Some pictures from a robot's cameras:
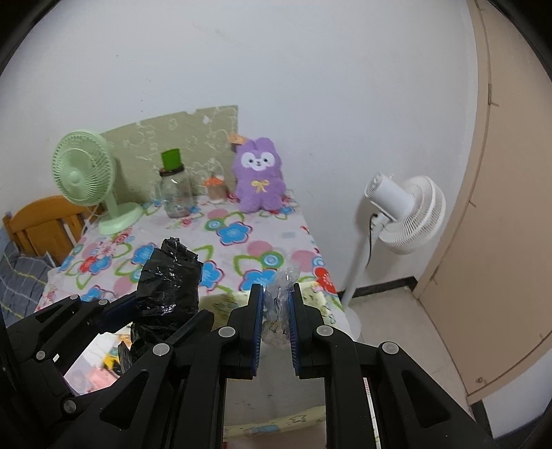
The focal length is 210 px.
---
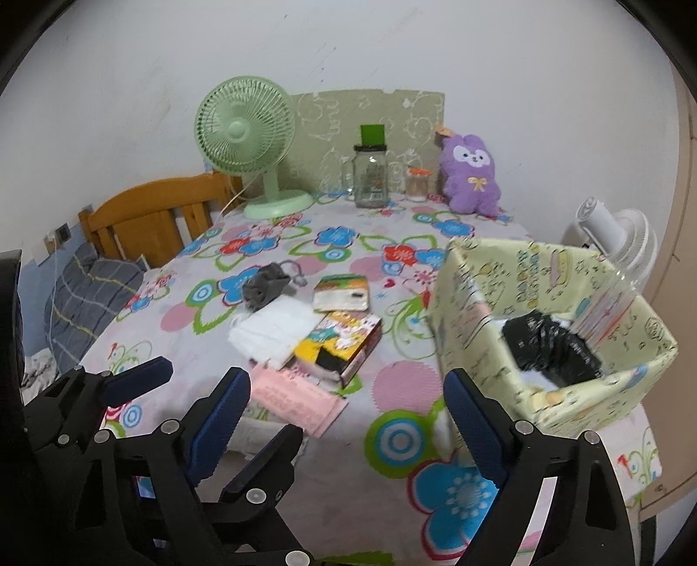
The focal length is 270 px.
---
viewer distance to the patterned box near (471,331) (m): 0.145
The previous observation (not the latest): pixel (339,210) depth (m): 0.785
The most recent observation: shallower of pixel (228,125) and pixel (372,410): pixel (372,410)
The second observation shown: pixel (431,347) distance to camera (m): 0.244
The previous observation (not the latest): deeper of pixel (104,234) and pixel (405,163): pixel (405,163)
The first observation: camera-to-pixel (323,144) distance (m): 0.627
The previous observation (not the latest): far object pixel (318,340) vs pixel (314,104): pixel (314,104)
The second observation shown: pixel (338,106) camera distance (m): 0.542
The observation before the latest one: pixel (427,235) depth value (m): 0.503
